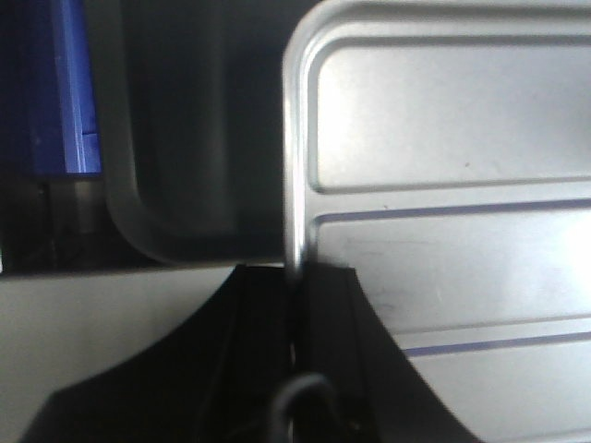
Camera-wise, the spot at 452,237 or the larger plain-floored tray at 186,138, which is closer?
A. the larger plain-floored tray at 186,138
B. the spot at 452,237
-> B
I'd like to know the distance between the spot at 452,237 and the larger plain-floored tray at 186,138.
A. 12.5cm
B. 52.1cm
C. 25.5cm
D. 6.1cm
-> A
Find the distance between the spot at 315,36 and the camera.
A. 20.1cm
B. 7.4cm
C. 4.5cm
D. 12.2cm
-> D
Estimate how far from the lens the spot at 331,118 is.
A. 13.0cm
B. 28.4cm
-> A
What is the distance between the camera and the spot at 287,405?
A. 59.7cm
B. 14.4cm
C. 29.3cm
D. 7.1cm
-> D
Give me the direct distance from the spot at 440,77 to the spot at 331,118.
A. 6.8cm
B. 3.4cm
-> B
hey which is further back, the spot at 376,422 or the spot at 180,22
A. the spot at 180,22
B. the spot at 376,422
-> A
distance camera the spot at 440,77
A. 8.2cm
B. 33.8cm
C. 13.1cm
D. 21.1cm
-> C
